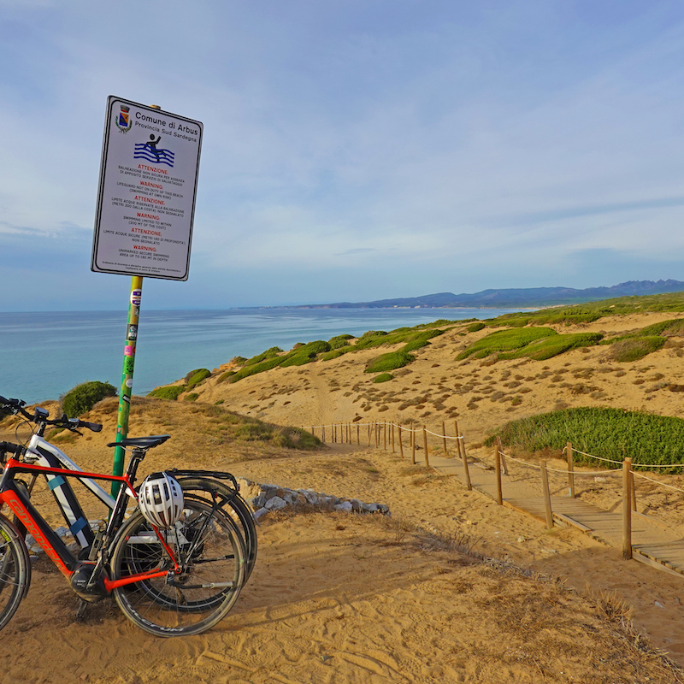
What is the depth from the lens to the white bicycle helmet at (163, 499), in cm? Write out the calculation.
Opposite edges: (164, 471), (164, 528)
Physical size across the view ≈ 32.2 cm
Size in the image = 528 − 471 = 57 px
Focal length ≈ 510 px
Distance = focal length × physical size / size in the image = 510 × 32.2 / 57 = 288.1 cm
